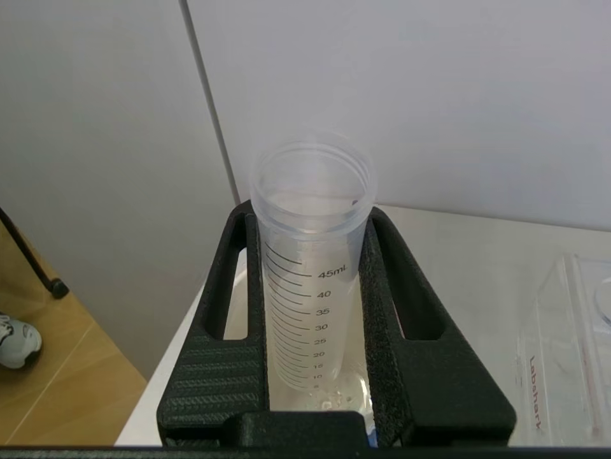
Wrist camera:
Query: What's the z-distance of the surface at (437,69) from the camera? Answer in a sentence.
Result: The camera is 25.1 cm from the surface at (437,69).
Query: What's the z-distance of the surface at (212,418) from the camera? Answer in a sentence.
Result: The camera is 6.6 cm from the surface at (212,418).
Query: What's the z-distance of the surface at (547,125) from the camera? Answer in a sentence.
Result: The camera is 25.8 cm from the surface at (547,125).
Query: What's the z-distance of the surface at (568,313) from the camera? Answer in a sentence.
Result: The camera is 18.1 cm from the surface at (568,313).
Query: What's the z-distance of the surface at (127,194) from the camera? Answer in a sentence.
Result: The camera is 46.5 cm from the surface at (127,194).
Query: What's the z-distance of the surface at (94,341) from the camera? Answer in a sentence.
Result: The camera is 119.5 cm from the surface at (94,341).
Query: Could you estimate how far the surface at (154,24) is from the camera? Tell me briefly.
Result: Estimated at 28.3 cm.
